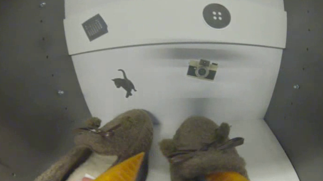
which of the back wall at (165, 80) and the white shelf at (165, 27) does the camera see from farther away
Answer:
the back wall
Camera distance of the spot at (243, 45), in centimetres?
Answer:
~19.4cm
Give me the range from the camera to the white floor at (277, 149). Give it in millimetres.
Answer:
~167mm
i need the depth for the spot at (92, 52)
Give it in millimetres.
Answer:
~219mm
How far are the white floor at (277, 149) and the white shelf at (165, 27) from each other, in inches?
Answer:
~11.0in
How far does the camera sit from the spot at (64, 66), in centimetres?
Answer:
~20.4cm
